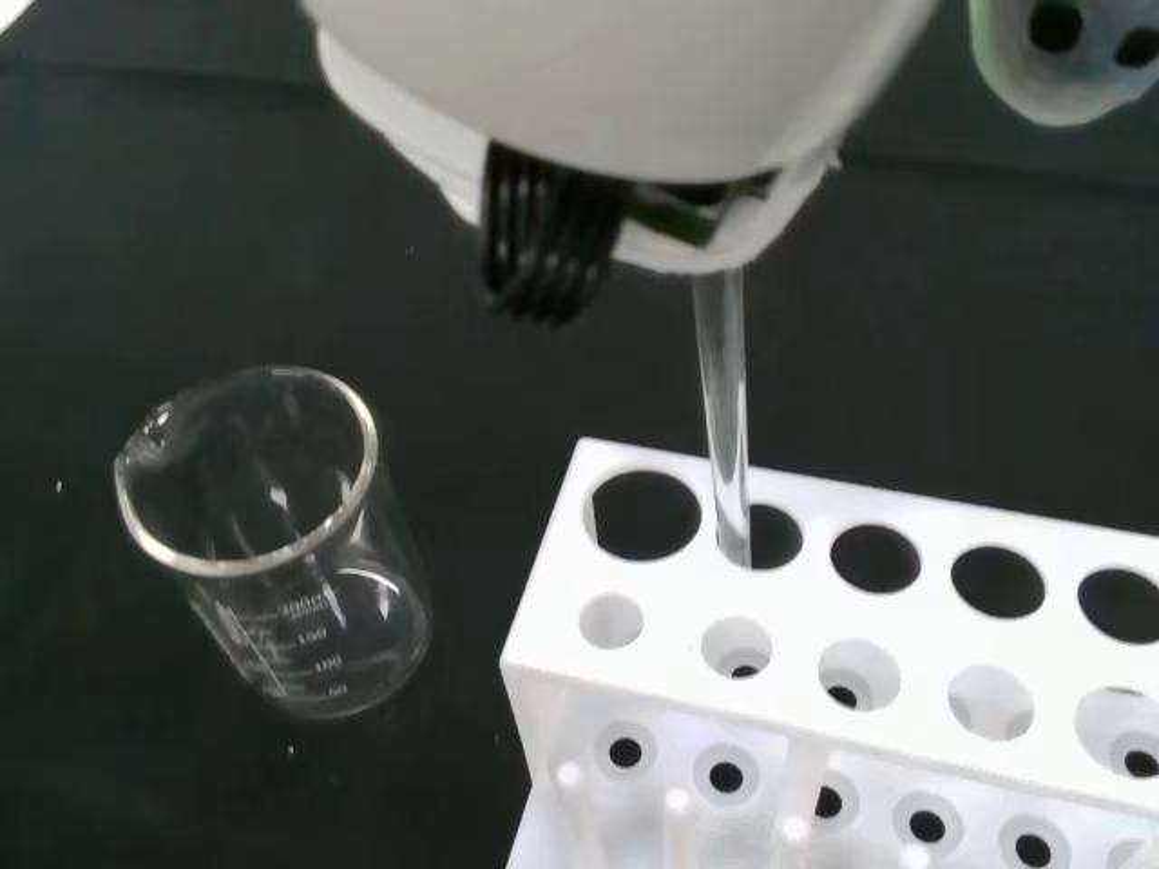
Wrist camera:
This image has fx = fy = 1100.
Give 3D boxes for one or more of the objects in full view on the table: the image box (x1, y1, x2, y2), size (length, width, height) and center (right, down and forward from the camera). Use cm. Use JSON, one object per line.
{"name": "clear glass beaker", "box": [114, 368, 431, 719], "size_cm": [6.8, 6.5, 9.6], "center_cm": [-8.5, 3.7, 33.3]}

